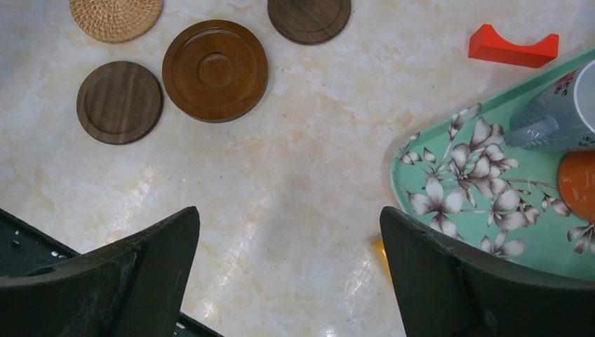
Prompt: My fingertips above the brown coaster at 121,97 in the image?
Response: No.

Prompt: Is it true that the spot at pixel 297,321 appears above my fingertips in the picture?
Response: No.

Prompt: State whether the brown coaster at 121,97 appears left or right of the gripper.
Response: Left.

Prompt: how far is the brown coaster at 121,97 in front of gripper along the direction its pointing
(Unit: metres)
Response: 0.181 m.

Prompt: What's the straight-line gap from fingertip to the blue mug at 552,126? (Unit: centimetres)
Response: 23.2 cm.

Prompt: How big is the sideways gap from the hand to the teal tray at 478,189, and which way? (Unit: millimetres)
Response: 186 mm to the right.

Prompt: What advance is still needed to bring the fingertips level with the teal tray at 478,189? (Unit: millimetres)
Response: 100 mm.

